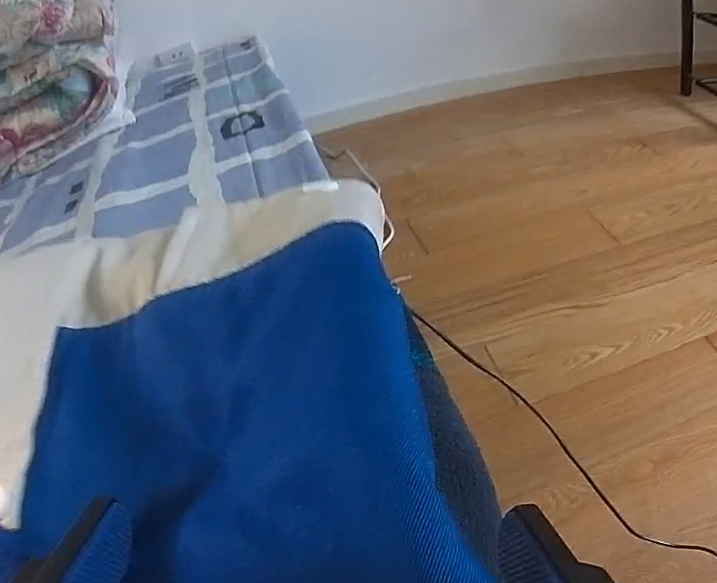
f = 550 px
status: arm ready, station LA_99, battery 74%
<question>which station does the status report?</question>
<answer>LA_99</answer>
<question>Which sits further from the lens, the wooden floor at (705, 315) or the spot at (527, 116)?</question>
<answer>spot at (527, 116)</answer>
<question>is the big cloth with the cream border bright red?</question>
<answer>No, the cloth with the cream border is blue.</answer>
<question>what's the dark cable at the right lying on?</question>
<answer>on the wooden floor</answer>
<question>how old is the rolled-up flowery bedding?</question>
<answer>can't tell its age from a photo</answer>
